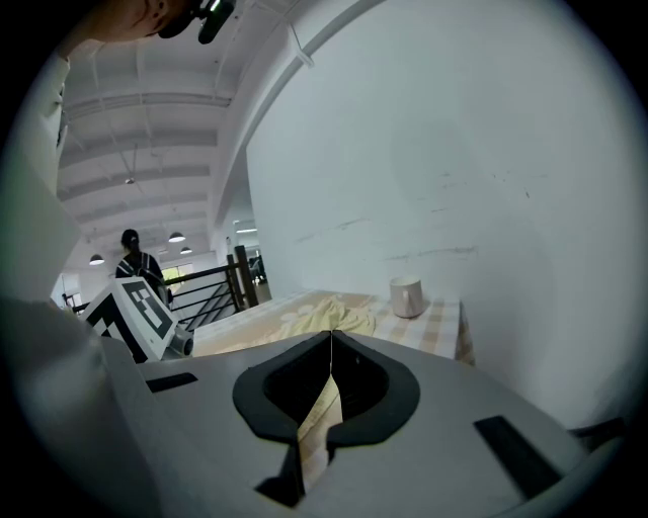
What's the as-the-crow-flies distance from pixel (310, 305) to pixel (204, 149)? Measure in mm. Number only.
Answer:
4088
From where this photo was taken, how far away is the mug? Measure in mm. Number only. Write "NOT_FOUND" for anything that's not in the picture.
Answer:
332
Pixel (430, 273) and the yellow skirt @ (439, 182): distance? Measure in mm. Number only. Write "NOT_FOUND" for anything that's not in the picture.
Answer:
NOT_FOUND
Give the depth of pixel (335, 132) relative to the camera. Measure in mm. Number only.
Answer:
521
